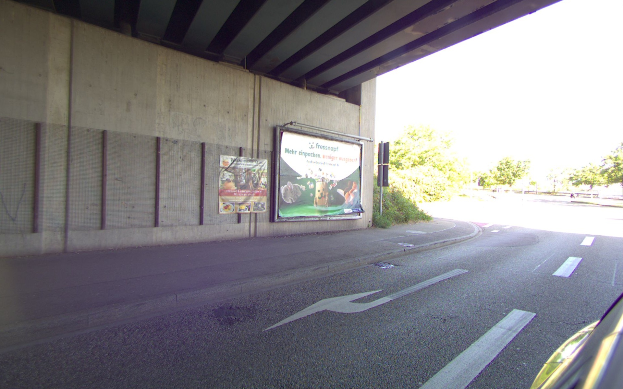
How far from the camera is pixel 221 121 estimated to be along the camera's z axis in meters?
8.41

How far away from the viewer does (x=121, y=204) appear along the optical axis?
22.8ft

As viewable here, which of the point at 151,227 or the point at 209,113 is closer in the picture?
the point at 151,227

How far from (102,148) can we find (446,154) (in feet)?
199

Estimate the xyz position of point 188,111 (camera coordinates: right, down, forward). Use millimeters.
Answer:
(-2897, -1856, 7856)

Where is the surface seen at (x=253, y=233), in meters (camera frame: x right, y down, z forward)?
(-1.53, 1.16, 9.11)

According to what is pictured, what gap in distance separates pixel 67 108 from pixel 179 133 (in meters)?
2.17

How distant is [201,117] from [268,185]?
259cm

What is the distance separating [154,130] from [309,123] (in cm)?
471

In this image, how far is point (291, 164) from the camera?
9785mm

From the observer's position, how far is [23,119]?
590cm

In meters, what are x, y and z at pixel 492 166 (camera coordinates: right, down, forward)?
(36.21, -4.54, 62.86)

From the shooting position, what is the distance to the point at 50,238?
620cm

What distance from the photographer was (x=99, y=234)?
667 cm

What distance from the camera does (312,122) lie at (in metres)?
10.4

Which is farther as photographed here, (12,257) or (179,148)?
(179,148)

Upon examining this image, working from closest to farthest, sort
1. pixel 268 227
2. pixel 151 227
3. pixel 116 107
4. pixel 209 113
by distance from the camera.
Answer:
pixel 116 107 < pixel 151 227 < pixel 209 113 < pixel 268 227

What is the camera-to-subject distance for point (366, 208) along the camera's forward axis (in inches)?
481

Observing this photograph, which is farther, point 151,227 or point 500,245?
point 500,245

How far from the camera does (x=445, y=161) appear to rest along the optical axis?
53.0 m

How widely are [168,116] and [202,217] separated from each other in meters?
2.44

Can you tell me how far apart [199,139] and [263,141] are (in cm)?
190

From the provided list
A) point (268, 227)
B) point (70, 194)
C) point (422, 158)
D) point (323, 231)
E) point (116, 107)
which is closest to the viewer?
point (70, 194)
